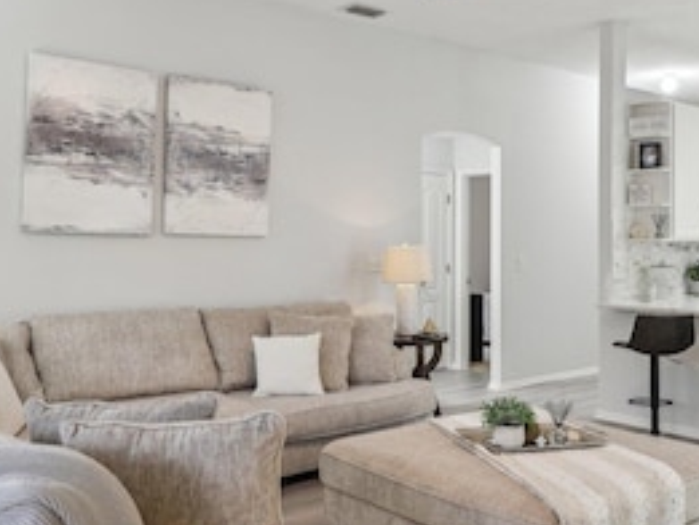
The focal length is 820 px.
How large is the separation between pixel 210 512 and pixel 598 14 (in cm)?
473

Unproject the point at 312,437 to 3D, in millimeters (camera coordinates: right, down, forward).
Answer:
(-201, 947, 4478)

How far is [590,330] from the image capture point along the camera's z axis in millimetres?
7681

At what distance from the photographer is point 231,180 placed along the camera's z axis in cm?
520

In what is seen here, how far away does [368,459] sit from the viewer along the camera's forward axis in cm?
331

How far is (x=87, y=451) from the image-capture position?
183 cm

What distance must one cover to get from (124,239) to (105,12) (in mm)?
1320

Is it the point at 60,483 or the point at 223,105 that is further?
the point at 223,105

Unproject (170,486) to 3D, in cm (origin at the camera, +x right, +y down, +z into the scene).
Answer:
(-40, 50, 187)

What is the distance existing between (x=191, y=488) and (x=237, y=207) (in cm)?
347

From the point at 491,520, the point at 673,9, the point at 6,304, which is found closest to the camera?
the point at 491,520

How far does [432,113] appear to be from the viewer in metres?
6.39

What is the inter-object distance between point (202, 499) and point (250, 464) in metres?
0.13

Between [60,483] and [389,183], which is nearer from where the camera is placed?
[60,483]

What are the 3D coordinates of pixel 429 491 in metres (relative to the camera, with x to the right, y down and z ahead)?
(0.29, 0.82, 2.98)

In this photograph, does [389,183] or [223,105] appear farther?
[389,183]

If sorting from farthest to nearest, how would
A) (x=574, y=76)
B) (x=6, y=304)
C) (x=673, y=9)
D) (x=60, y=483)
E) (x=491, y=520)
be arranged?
1. (x=574, y=76)
2. (x=673, y=9)
3. (x=6, y=304)
4. (x=491, y=520)
5. (x=60, y=483)

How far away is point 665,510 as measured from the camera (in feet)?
9.28

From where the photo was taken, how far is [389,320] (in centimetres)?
552

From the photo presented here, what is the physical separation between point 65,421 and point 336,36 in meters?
4.36

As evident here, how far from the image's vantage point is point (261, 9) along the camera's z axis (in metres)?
5.36

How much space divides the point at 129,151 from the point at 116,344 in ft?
3.71

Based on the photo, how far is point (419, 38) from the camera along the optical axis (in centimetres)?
627
